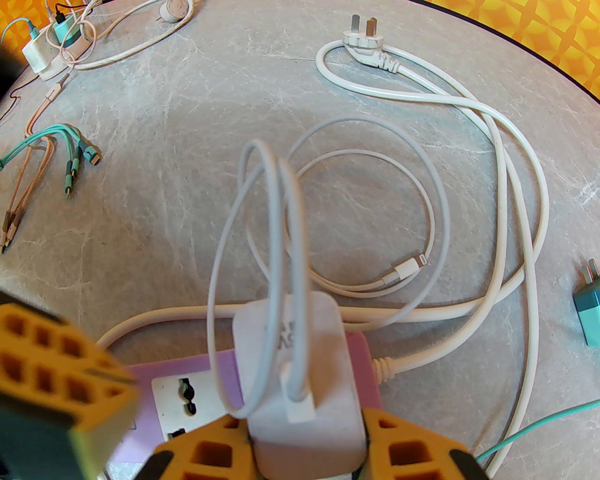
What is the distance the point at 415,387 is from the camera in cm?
14.6

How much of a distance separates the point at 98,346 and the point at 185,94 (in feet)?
0.661

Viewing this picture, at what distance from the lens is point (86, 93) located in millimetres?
236

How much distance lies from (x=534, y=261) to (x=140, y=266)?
0.797 ft

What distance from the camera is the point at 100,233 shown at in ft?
0.585

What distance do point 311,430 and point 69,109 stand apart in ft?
1.192

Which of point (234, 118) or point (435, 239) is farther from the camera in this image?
point (234, 118)

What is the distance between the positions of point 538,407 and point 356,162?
20.2cm

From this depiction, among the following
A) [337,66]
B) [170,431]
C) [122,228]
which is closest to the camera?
[170,431]

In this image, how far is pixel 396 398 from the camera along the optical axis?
145mm

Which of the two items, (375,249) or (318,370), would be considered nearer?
(318,370)

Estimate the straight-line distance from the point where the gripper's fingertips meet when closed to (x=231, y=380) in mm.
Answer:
44

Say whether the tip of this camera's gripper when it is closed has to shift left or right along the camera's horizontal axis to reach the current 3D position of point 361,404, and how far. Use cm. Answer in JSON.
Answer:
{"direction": "right", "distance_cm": 1.9}

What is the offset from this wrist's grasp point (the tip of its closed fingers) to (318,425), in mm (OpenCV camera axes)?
(1, -8, -21)

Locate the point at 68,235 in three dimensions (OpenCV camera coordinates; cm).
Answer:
(-17.2, -1.6, 17.9)

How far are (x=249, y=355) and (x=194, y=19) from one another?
0.389 meters

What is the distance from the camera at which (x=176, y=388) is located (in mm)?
120

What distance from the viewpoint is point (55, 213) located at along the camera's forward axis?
0.610 ft

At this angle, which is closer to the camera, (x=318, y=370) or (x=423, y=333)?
(x=318, y=370)

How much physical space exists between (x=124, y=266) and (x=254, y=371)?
13.9cm

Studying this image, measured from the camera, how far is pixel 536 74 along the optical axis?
0.820 feet

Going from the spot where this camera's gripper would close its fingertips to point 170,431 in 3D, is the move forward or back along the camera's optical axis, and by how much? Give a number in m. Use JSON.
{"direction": "forward", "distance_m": 0.024}

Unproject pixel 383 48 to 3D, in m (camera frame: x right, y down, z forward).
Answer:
(0.074, -0.194, 0.235)

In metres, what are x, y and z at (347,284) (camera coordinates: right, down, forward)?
(0.023, 0.014, 0.166)

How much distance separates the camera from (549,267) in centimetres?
16.7

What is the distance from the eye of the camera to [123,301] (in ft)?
0.535

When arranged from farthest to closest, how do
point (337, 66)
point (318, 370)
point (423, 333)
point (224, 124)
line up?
point (337, 66) → point (224, 124) → point (423, 333) → point (318, 370)
